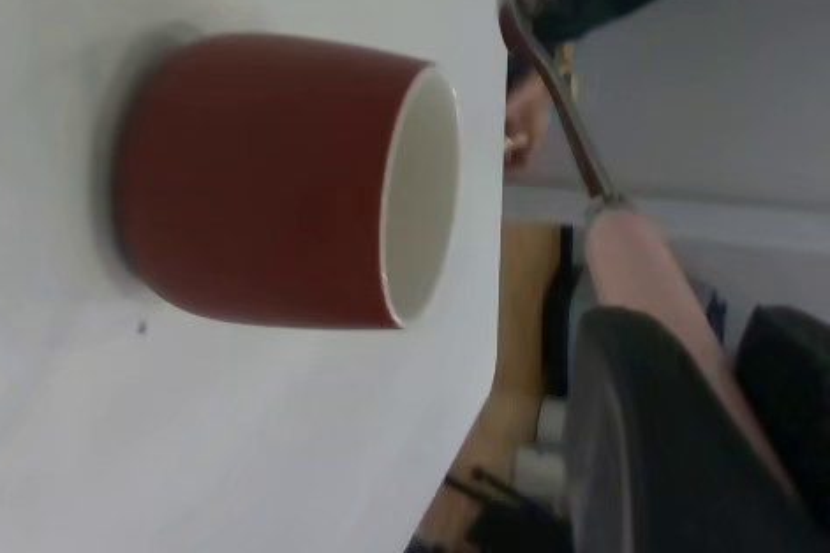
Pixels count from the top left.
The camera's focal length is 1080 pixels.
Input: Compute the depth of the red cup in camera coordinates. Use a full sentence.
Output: Measured from the camera, the red cup is 0.295m away.
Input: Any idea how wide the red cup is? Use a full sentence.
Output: The physical width of the red cup comes out to 0.114m.
